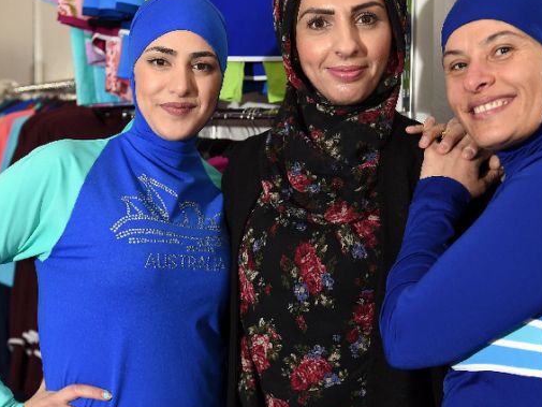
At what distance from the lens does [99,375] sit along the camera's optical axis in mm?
1330

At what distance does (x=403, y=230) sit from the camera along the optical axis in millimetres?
1295

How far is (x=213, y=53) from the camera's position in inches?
57.6

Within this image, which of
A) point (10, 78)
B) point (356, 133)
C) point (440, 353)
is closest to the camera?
point (440, 353)

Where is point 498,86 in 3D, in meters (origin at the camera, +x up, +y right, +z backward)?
(0.15, 0.30, -1.04)

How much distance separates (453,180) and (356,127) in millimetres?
289

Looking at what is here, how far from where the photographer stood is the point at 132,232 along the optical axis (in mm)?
1345

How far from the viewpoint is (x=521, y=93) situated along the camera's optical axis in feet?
3.37

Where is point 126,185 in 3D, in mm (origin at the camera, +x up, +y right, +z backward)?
(32, -256, -1396)

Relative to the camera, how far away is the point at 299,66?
1.50 m

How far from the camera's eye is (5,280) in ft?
9.69

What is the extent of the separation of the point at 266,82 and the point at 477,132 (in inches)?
49.2

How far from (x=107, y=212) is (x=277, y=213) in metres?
0.30

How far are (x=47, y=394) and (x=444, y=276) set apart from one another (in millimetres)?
758

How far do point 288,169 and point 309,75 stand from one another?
17 centimetres

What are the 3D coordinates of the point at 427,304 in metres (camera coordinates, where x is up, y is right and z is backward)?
(-0.13, 0.20, -0.99)

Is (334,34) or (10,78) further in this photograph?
(10,78)

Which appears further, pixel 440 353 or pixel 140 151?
pixel 140 151

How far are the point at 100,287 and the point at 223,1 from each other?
1164 millimetres

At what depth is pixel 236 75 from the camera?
2.21 metres

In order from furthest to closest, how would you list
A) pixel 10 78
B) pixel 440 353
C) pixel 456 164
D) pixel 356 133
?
pixel 10 78, pixel 356 133, pixel 456 164, pixel 440 353

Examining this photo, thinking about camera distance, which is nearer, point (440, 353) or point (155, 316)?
point (440, 353)

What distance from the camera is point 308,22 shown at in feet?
4.70
